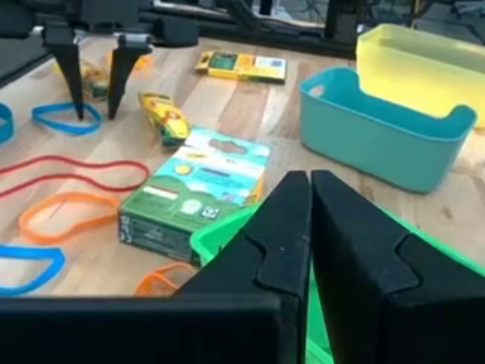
When the green basket at x=210, y=238 and the teal bin at x=400, y=143 are compared by distance to the fingertips, the closer is the green basket.
Distance from the claw tips to the wooden board at x=479, y=214 is estimated at 0.35 metres.
